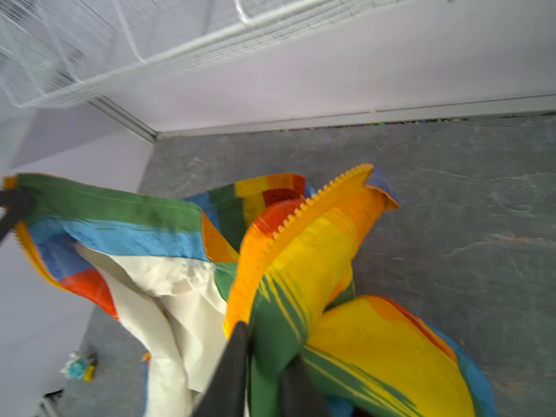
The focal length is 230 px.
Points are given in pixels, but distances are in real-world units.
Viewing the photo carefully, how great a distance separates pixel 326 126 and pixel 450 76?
18.8cm

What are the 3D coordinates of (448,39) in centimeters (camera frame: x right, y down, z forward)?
(18.6, -17.5, 26.8)

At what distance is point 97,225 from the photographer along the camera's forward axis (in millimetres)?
191

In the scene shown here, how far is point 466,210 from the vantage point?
0.324m

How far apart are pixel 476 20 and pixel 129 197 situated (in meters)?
0.373

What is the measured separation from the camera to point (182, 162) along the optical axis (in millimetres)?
608

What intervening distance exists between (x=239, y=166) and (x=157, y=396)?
1.269 ft

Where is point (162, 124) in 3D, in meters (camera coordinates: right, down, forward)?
(-0.342, -0.233, 0.654)

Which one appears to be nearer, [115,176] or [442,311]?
[442,311]

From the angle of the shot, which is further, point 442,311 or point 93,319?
point 93,319

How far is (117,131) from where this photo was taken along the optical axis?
628 mm

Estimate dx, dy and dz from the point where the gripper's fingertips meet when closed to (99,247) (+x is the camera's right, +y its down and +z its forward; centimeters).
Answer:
(-15.4, -1.5, 10.5)

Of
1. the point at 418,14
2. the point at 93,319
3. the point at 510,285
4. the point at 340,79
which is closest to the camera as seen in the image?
the point at 418,14

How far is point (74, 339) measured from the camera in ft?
1.974

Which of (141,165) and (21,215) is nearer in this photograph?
(21,215)

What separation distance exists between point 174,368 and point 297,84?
0.407 meters

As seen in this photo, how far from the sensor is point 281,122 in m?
0.497

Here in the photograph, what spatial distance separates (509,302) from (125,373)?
2.155 feet

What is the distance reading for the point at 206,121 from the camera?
0.578 meters

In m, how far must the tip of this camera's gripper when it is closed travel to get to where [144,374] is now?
0.527

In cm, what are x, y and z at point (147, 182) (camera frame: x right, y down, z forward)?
(-38.3, -7.2, 65.3)

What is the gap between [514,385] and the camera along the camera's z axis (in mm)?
266

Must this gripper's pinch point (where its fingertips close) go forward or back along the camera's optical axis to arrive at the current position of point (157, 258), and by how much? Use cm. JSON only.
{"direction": "forward", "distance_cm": 11.6}

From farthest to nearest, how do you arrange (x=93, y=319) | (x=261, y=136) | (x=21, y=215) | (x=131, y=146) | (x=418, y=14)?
(x=131, y=146) → (x=93, y=319) → (x=261, y=136) → (x=418, y=14) → (x=21, y=215)

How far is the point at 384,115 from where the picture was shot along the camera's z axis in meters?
0.399

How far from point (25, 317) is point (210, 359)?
75.1 cm

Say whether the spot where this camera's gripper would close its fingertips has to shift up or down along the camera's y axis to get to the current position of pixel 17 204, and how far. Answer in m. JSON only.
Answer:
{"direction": "up", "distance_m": 0.050}
